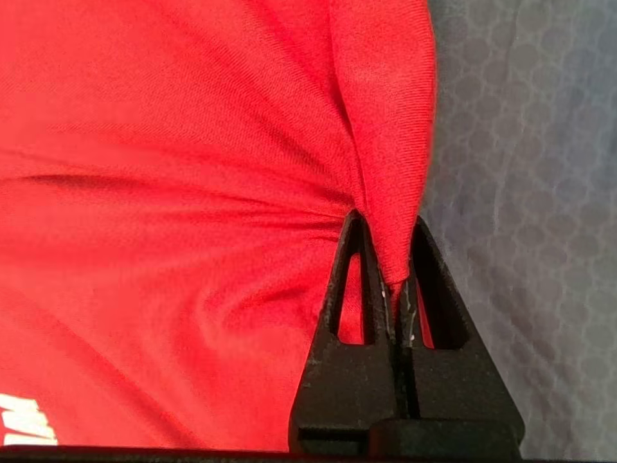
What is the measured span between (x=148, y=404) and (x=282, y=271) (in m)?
0.081

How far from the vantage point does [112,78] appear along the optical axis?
13.5cm

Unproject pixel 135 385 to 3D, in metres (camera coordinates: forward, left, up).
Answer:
(0.169, 0.068, -0.061)

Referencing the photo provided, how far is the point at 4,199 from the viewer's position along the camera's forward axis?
0.539 ft

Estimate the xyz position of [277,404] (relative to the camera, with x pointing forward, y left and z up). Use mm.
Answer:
(152, 11, -63)

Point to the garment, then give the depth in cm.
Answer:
(125, 192), 14.9 cm

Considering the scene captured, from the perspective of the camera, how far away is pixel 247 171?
137 mm

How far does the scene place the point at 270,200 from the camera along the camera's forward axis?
137 millimetres

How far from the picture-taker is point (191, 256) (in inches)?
5.90

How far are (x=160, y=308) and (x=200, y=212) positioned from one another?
0.041 m

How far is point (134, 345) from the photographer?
16.4cm

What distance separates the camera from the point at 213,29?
12.4 centimetres

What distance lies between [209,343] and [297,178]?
2.72 inches

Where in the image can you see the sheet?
(608, 192)

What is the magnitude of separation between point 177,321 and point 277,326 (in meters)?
0.039

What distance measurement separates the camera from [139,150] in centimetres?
14.2
